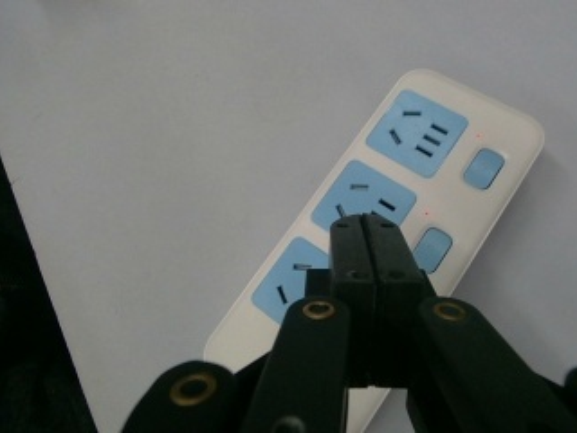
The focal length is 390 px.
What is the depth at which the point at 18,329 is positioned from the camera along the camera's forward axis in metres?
0.33

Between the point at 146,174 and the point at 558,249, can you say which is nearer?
the point at 558,249

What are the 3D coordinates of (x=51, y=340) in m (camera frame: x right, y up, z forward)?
(-0.191, -0.100, 0.333)

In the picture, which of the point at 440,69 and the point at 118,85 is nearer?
the point at 440,69

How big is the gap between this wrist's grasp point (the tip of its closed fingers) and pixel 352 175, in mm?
63

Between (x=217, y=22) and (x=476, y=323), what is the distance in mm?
251

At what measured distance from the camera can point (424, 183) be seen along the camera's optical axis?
16.1 cm

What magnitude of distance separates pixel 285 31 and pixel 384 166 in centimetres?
12.4

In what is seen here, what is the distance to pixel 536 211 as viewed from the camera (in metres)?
0.17

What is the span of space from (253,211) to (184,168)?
0.05 m

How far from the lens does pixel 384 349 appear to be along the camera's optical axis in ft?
0.24

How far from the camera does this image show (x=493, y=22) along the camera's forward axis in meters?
0.21

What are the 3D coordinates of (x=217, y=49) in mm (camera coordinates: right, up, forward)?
(-44, 104, 248)

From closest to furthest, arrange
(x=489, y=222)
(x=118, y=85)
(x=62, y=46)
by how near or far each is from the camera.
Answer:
1. (x=489, y=222)
2. (x=118, y=85)
3. (x=62, y=46)

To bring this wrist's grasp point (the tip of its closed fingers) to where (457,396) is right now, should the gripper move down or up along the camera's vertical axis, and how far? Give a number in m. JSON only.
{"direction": "down", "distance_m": 0.018}

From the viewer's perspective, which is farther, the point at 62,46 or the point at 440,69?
the point at 62,46

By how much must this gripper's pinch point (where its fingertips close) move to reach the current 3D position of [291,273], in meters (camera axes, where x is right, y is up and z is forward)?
(-0.017, -0.017, 0.051)

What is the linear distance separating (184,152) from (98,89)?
0.08 m

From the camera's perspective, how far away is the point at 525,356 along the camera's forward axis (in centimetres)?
15.9

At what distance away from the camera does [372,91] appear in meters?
0.21

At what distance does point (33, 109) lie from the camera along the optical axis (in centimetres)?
27.0

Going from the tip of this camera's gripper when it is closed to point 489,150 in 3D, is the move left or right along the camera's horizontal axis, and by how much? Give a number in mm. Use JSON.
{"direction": "right", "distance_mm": 67}

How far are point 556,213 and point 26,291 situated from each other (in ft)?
1.27

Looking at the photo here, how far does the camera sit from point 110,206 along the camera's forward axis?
0.23 meters

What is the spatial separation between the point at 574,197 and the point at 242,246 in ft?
0.53

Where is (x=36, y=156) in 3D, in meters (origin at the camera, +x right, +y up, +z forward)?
(-0.156, 0.038, 0.257)

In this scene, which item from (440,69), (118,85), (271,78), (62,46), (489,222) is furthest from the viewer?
(62,46)
